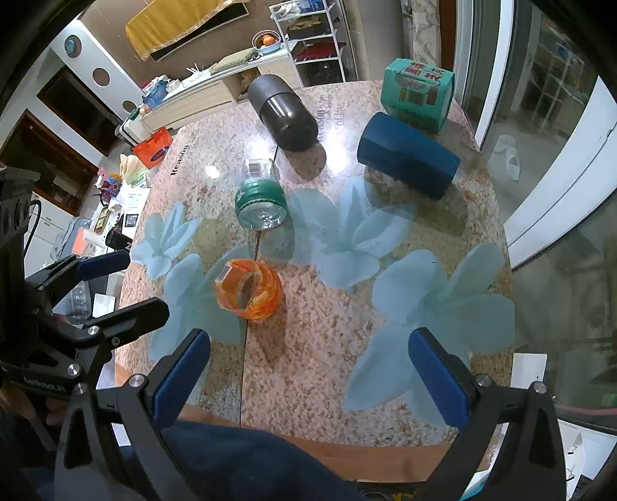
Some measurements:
Query: What distance separates the point at [413, 148] from the camera?
A. 10.5 cm B. 2.2 cm C. 22.7 cm D. 4.9 cm
Result: C
Query: What distance separates the point at [470, 170] from the camera?
A. 26.5 cm B. 51.3 cm C. 99.2 cm D. 13.7 cm
Result: A
Query: What distance separates the point at [396, 283] from the camera?
A. 25.3 cm B. 9.5 cm C. 15.5 cm D. 41.2 cm
Result: A
Query: What distance separates the point at [457, 219] from the camera?
A. 50.6 cm B. 101.3 cm C. 25.3 cm
Result: C
